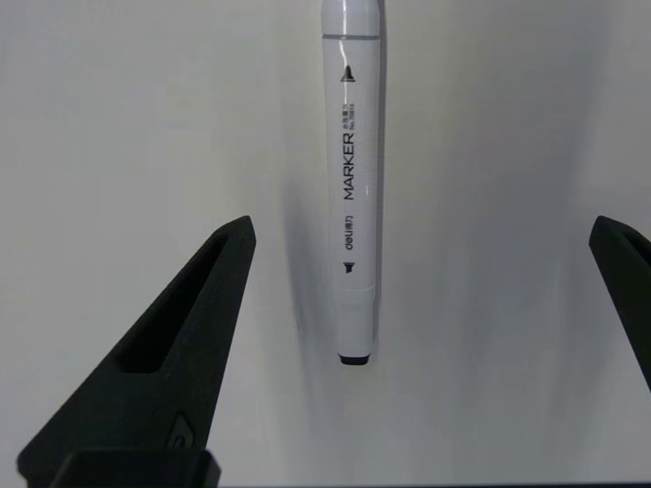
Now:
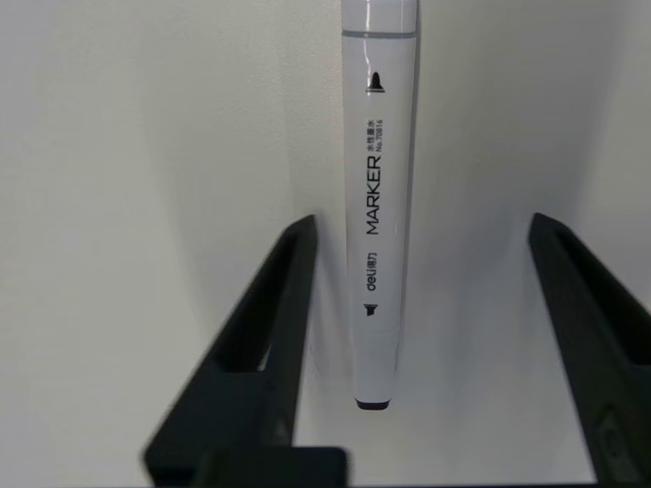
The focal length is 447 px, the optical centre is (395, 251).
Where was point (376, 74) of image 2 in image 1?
[348, 67]
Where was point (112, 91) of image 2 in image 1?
[143, 85]
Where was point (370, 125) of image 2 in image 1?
[344, 108]
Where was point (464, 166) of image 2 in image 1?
[427, 147]
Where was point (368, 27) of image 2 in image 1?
[344, 31]
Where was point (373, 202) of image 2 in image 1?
[348, 172]
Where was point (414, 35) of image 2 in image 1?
[379, 37]
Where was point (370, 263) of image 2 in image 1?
[347, 225]
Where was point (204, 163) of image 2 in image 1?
[214, 144]
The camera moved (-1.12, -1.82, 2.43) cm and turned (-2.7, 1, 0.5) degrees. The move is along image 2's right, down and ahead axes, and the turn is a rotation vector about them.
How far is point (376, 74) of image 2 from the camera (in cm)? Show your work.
Match in image 1: (348, 67)
Lens distortion: small
With the camera's turn undone = (348, 67) rotated by (2.7, -1, -0.5) degrees = (337, 42)
Disparity in x = 337 - 376 = -39 px
Pixels from centre = 337 - 395 = -58 px
Depth = (focal length * move right - pixels from centre * move ahead) / disparity = (447 * (-1.12) - (-58) * 2.43) / (-39) = (-500.64 - (-140.94)) / (-39) = -359.7 / (-39) = 9.2 cm
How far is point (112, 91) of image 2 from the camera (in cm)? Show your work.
Match in image 1: (143, 85)
Lens distortion: small
With the camera's turn undone = (143, 85) rotated by (2.7, -1, -0.5) degrees = (126, 61)
Disparity in y = 61 - 91 = -30 px
Pixels from centre = 61 - 251 = -190 px
Depth = (focal length * move down - pixels from centre * move ahead) / disparity = (447 * (-1.82) - (-190) * 2.43) / (-30) = (-813.54 - (-461.7)) / (-30) = -351.84 / (-30) = 11.7 cm
